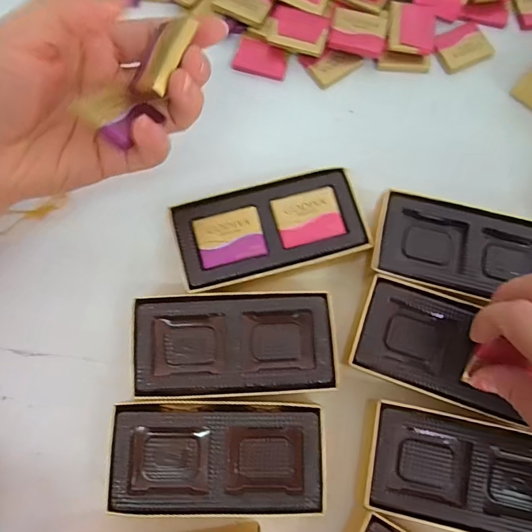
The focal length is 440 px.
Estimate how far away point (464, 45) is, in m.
0.33
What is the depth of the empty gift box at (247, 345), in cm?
26.4
